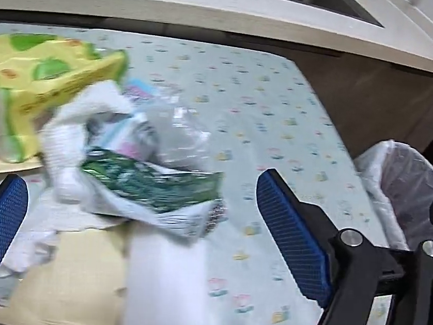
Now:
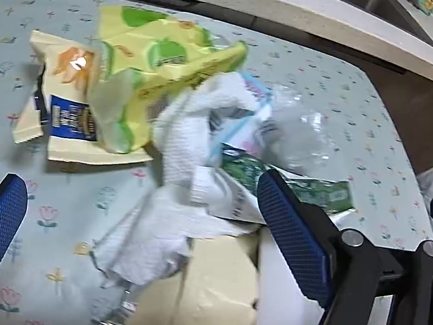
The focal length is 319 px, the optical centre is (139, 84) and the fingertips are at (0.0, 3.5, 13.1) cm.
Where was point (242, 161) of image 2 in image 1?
[106, 160]
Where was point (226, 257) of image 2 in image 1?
[90, 248]
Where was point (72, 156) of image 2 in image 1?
out of view
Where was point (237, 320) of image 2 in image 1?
[105, 306]
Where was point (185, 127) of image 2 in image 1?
[59, 134]
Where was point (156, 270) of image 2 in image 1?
[30, 259]
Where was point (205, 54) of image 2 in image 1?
[83, 67]
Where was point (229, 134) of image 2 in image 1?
[109, 137]
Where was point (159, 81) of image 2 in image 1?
[30, 96]
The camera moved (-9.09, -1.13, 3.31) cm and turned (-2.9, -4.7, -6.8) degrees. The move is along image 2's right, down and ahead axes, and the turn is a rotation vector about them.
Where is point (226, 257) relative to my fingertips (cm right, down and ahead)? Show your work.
Match in image 1: (90, 248)
Lens distortion: too large to triangulate
Estimated depth ≈ 18.9 cm
Right of the camera ≈ 5.9 cm
Down from the camera ≈ 11.9 cm
Offset = (right, down, depth) − fingertips = (5.9, 11.9, 18.9) − (0.0, 3.5, 13.1) = (5.9, 8.4, 5.8) cm
If I closed now, would that point be between the fingertips? no
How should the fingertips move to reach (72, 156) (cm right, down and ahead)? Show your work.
Match in image 1: out of view, so can't triangulate
Estimated depth ≈ 25.4 cm
Right of the camera ≈ -5.6 cm
Down from the camera ≈ 5.9 cm
Offset = (right, down, depth) − fingertips = (-5.6, 5.9, 25.4) − (0.0, 3.5, 13.1) = (-5.6, 2.4, 12.3) cm
If I closed now, would that point be between the fingertips? no
